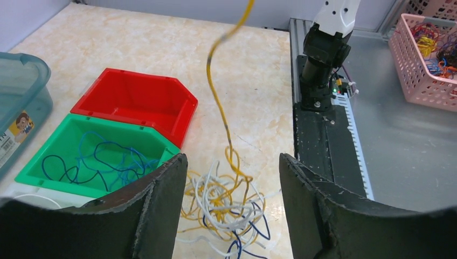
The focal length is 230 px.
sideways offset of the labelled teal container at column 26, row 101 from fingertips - Left: 33cm.
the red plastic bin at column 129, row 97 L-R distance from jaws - Left: 21cm.
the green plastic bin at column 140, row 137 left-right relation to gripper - Left.
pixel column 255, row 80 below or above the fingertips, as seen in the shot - Above.
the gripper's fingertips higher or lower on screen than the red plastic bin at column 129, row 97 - Lower.
